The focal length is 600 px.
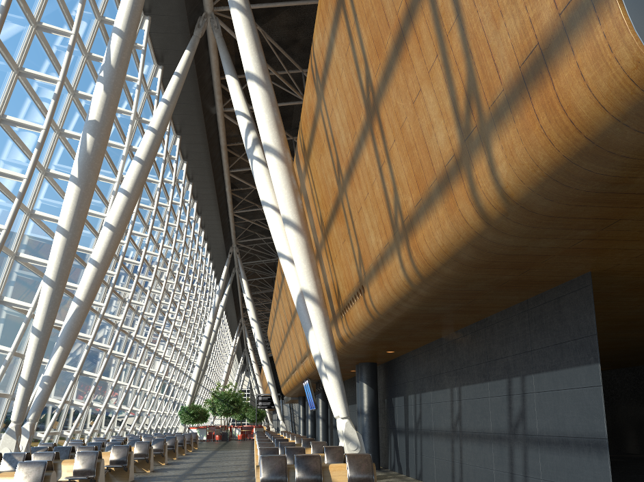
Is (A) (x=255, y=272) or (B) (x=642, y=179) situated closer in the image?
(B) (x=642, y=179)

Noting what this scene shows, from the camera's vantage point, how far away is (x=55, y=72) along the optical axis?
14.8 meters

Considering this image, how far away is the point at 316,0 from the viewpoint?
21.3 metres

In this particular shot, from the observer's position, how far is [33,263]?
14.5 meters

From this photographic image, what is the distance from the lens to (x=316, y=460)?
9.16 meters

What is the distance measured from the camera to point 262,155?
58.9 feet

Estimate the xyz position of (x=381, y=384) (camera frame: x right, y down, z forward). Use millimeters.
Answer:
(1796, 4303, 17725)

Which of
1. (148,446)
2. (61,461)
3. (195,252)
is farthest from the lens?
(195,252)

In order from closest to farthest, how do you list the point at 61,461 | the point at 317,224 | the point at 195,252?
the point at 61,461, the point at 317,224, the point at 195,252

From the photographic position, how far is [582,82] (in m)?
3.82

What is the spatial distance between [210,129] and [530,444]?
74.0 ft

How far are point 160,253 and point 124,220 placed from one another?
373 inches

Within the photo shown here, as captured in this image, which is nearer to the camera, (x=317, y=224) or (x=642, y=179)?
(x=642, y=179)

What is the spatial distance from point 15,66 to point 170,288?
23226mm

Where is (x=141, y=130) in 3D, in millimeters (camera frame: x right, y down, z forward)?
(-6571, -3991, 22521)

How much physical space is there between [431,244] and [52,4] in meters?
11.4

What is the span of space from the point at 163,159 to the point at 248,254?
33.2 meters

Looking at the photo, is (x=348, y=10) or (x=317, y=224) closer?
(x=348, y=10)

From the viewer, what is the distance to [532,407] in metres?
8.11

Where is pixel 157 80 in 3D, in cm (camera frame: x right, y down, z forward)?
(-611, -591, 2314)

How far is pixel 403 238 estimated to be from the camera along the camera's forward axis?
7.85 metres

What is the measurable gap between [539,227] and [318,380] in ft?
66.2

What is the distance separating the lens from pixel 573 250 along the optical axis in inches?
240
